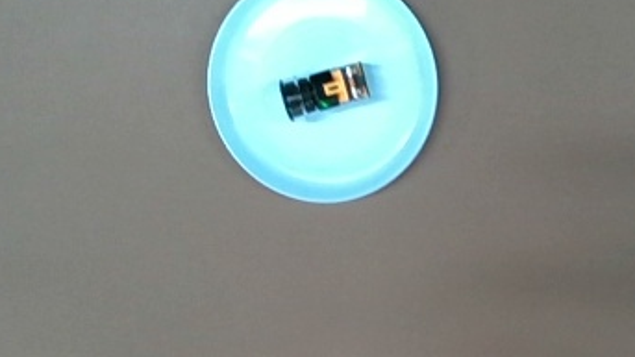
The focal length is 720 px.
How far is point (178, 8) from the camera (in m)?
0.582
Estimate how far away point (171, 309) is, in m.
0.652
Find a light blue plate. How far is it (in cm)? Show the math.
Position in the image: (311, 21)
Opposite edges: (208, 85), (435, 85)
Apparent size = 435 - 208 = 227 px
True size: about 18.4 cm
Depth = focal length * true size / apparent size = 720 * 18.4 / 227 = 58.4 cm
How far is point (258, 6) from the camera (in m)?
0.568
